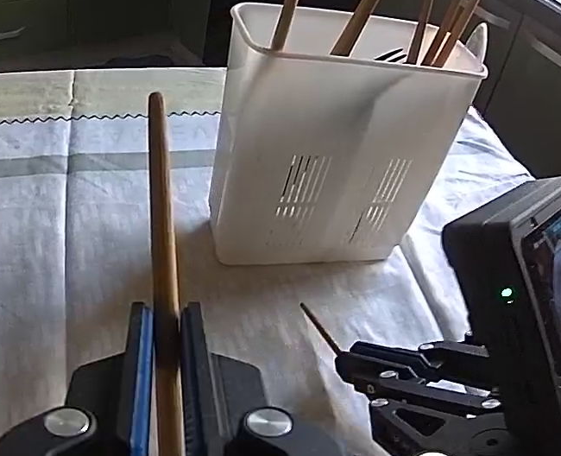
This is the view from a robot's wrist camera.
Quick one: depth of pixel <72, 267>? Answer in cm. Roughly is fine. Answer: 32 centimetres
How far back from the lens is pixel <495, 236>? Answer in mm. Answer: 159 millimetres
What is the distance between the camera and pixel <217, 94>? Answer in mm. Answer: 498 millimetres
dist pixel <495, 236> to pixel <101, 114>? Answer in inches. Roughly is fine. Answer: 15 inches
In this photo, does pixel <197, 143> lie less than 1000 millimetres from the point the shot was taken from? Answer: yes
